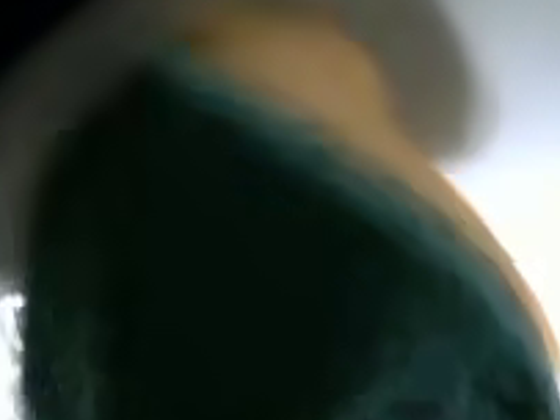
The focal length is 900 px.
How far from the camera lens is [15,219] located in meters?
0.10

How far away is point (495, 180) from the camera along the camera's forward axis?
11.7 cm

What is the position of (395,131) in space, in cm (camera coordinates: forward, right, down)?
(10.9, 1.3, -0.9)

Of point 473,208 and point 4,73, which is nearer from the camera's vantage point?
point 4,73

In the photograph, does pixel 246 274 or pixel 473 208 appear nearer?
pixel 246 274

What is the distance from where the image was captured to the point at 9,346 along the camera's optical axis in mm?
103

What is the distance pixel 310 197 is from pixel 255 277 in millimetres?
11

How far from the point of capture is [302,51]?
10.4 cm

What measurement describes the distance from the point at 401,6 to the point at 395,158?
1.7 centimetres

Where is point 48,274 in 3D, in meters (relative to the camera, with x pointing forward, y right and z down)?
(0.098, -0.026, 0.007)

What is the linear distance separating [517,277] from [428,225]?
22mm

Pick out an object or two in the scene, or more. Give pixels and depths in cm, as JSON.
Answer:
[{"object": "sponge", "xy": [257, 310], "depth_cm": 9.3}]

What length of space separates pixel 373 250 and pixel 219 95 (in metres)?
0.02

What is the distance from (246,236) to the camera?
0.310 feet

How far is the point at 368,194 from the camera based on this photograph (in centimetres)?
10.2

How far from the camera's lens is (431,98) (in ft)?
0.36

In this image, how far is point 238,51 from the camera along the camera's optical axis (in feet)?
0.33
